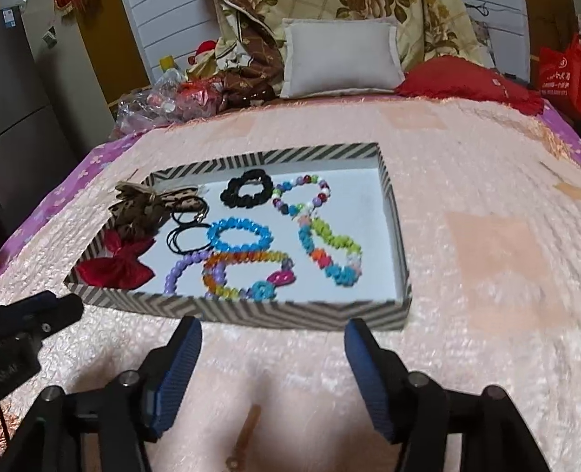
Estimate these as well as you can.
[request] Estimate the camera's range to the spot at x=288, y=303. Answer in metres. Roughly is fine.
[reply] 0.17 metres
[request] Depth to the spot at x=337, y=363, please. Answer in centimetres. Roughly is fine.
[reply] 17 centimetres
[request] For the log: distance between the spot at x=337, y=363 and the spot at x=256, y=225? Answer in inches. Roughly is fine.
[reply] 6 inches
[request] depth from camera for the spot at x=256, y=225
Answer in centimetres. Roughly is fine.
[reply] 28 centimetres
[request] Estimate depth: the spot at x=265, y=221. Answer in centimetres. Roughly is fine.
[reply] 30 centimetres
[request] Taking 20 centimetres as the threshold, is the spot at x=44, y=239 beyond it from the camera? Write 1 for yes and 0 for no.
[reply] 1
